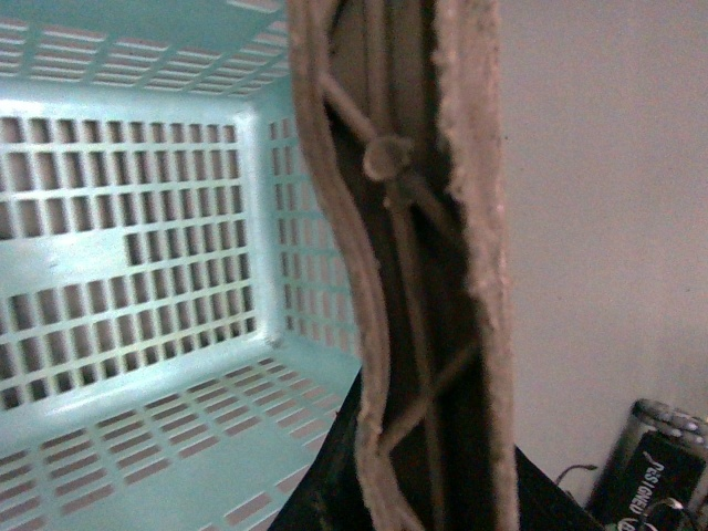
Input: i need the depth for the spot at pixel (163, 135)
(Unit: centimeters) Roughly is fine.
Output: About 31 cm.
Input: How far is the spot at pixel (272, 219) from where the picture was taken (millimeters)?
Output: The spot at pixel (272, 219) sits about 354 mm away.
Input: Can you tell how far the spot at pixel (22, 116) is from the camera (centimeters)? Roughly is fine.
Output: It's roughly 26 cm from the lens.
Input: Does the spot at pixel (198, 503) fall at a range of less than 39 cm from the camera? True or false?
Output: true
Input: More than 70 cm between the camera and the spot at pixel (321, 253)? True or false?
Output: false
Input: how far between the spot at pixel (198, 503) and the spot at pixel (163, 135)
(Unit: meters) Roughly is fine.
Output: It comes to 0.24 m.
